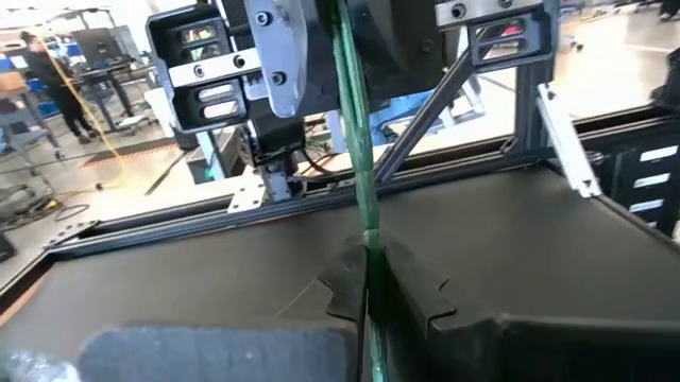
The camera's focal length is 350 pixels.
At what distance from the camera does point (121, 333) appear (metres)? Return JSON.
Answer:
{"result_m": 0.034}
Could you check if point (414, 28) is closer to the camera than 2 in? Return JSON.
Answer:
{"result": false}
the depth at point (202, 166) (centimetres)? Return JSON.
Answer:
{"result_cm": 191.8}
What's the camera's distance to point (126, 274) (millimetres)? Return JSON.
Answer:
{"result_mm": 445}
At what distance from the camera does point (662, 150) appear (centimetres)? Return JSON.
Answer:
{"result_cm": 48.3}
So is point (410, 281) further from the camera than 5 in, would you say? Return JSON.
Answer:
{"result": false}
